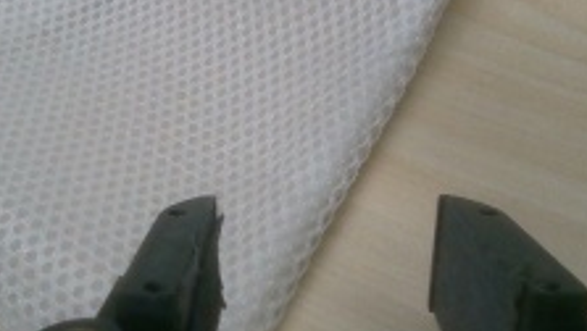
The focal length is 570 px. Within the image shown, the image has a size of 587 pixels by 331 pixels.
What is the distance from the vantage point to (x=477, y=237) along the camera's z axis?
8.5 cm

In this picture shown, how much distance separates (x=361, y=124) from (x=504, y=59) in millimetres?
44

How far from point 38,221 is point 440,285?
12.1cm

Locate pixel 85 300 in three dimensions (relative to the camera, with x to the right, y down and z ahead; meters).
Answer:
(-0.055, 0.036, 0.146)

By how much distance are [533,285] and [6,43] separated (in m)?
0.20

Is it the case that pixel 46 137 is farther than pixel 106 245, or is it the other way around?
pixel 46 137

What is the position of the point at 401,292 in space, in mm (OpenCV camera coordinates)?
(27, 32, 141)

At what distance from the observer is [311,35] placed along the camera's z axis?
0.18 meters

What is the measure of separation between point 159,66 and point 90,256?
0.07m

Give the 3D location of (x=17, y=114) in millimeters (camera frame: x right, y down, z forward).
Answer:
(-93, -17, 191)

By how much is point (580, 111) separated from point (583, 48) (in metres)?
0.02

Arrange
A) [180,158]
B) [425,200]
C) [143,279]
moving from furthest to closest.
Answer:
[180,158]
[425,200]
[143,279]

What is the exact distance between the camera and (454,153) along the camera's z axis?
153mm

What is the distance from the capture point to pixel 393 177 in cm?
15.4

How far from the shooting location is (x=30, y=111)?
0.19 meters

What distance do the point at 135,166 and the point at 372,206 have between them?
72mm

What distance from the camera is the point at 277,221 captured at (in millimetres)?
152

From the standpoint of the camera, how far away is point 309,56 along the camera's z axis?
0.17 m

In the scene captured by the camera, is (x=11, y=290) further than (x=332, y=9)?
No

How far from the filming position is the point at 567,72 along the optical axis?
15.6 centimetres

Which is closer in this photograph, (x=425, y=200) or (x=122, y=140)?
(x=425, y=200)

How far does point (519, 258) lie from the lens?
7.8 cm

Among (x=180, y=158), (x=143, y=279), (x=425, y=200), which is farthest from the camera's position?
(x=180, y=158)
